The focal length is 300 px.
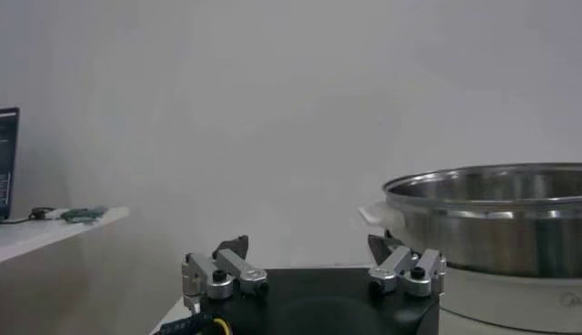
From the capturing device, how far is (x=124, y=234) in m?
0.748

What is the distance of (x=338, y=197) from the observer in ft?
2.319

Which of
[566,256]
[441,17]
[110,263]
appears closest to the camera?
[566,256]

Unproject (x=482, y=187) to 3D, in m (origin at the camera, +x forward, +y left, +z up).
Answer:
(0.518, -0.330, -0.029)

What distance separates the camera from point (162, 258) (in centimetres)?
75.1

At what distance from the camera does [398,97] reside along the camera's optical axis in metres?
0.674

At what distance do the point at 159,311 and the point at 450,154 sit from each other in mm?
817

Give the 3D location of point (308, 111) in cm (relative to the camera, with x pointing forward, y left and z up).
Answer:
(69.0, -3.4, 13.5)

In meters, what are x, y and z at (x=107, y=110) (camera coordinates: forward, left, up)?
(0.713, 0.448, 0.144)

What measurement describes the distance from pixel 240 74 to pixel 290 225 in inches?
14.70

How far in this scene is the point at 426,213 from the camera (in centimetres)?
32.8

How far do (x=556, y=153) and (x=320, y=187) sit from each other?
1.736 feet

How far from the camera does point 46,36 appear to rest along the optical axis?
2.293 feet

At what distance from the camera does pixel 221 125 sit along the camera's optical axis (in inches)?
27.74

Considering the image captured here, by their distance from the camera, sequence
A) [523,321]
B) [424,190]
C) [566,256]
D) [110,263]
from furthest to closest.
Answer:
[110,263] > [424,190] > [523,321] > [566,256]

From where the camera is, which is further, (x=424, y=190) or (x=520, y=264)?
(x=424, y=190)

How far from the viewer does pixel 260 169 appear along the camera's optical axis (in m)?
0.711

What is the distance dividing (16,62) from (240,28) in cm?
54.7

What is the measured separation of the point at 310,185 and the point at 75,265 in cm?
64.3

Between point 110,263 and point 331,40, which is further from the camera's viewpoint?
point 110,263

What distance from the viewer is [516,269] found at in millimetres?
279

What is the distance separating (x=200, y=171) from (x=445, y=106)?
1.925ft

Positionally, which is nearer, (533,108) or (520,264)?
(520,264)
